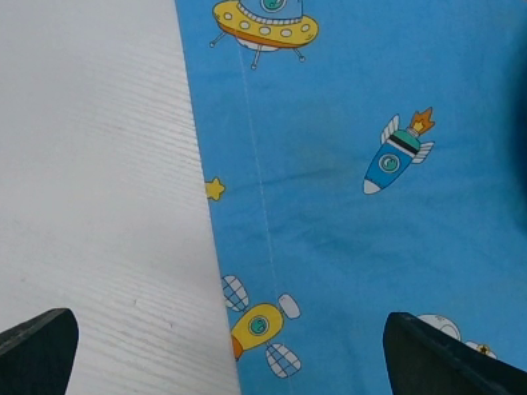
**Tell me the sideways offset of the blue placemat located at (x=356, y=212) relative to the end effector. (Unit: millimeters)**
64 millimeters to the right

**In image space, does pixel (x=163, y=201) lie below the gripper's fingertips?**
no

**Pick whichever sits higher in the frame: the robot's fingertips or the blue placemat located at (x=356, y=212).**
the blue placemat located at (x=356, y=212)

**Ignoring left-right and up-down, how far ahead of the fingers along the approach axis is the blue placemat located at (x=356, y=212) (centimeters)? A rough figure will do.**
12 centimeters

